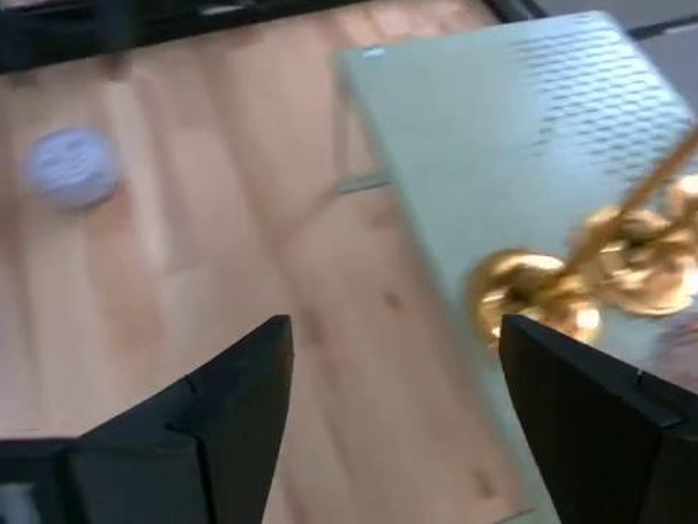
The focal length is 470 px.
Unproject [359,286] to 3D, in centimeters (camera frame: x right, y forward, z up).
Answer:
(0.9, 38.4, -1.9)

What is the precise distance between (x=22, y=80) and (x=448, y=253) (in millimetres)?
473

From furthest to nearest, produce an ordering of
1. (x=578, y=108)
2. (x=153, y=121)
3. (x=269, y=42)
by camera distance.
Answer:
1. (x=269, y=42)
2. (x=153, y=121)
3. (x=578, y=108)

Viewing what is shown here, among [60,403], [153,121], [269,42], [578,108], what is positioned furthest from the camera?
[269,42]

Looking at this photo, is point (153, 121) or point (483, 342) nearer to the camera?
point (483, 342)

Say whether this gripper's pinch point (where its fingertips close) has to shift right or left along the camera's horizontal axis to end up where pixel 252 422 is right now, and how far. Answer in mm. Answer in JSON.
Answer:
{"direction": "left", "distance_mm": 29}

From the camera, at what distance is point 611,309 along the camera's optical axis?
23.4cm

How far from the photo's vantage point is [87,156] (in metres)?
0.38

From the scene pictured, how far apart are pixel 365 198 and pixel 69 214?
25.2 cm

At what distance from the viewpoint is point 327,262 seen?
15.45 inches

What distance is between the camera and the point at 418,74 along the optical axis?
0.31 meters

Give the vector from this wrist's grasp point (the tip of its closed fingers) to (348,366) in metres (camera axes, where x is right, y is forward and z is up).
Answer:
(-0.014, 0.243, -0.059)

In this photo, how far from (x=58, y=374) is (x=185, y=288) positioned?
0.10 m

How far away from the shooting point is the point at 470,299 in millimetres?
231

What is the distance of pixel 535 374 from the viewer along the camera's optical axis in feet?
0.29

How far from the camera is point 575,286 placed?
0.767 feet

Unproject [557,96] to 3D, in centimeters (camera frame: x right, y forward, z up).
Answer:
(13.8, 30.5, 10.9)

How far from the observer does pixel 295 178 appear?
432 millimetres

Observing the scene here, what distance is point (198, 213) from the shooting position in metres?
0.41

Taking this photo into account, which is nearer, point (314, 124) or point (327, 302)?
point (327, 302)

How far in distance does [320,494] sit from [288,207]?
0.751 feet

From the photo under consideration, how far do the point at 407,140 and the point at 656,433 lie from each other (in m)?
0.24

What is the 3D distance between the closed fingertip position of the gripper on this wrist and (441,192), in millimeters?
168

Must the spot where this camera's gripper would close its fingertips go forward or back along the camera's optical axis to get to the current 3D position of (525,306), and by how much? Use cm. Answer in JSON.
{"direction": "forward", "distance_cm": 11.9}

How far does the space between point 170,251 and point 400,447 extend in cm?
23.6

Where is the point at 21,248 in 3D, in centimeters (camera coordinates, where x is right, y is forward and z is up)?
(-26.3, 38.5, 1.1)

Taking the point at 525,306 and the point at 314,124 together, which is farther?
the point at 314,124
